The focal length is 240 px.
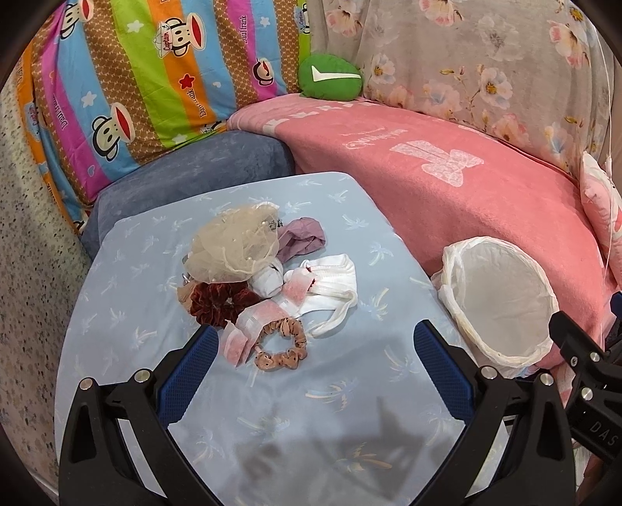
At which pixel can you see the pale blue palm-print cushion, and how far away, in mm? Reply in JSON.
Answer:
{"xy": [155, 272], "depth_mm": 354}

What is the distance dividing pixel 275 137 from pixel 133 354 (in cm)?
79.9

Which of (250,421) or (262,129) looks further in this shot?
(262,129)

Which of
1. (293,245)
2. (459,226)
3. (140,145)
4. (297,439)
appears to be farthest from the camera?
(140,145)

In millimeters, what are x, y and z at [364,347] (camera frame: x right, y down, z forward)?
(56, 109, 262)

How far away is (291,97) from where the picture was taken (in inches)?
41.09

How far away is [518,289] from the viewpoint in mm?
345

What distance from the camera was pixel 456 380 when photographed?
0.220 feet

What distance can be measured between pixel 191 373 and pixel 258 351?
191mm

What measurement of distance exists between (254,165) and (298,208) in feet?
1.31

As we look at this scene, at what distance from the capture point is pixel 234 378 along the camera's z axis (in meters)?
0.24

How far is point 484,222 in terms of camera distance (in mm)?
387

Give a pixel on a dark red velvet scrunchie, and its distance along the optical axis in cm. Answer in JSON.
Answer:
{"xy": [218, 301], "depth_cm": 26.7}

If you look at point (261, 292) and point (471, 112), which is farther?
point (471, 112)

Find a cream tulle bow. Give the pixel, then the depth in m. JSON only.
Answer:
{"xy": [233, 249], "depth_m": 0.266}

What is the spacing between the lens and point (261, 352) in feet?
0.83

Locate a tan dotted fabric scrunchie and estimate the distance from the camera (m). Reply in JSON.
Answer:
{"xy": [281, 346], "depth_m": 0.268}

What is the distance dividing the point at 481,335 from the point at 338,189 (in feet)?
1.56

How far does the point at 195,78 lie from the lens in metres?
0.68

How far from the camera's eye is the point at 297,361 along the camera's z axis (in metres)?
0.24

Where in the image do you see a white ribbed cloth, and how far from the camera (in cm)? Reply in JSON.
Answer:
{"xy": [334, 280], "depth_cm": 31.4}

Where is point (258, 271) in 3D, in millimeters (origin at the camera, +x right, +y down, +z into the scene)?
(-68, 20, 273)
